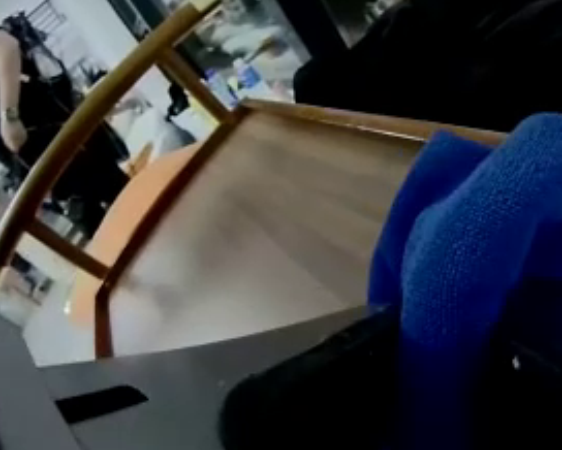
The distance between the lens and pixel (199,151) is 14.9 inches.
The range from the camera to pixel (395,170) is 6.3 inches.
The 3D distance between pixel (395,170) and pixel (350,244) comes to 1.8 inches.
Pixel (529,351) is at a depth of 2.3 inches.
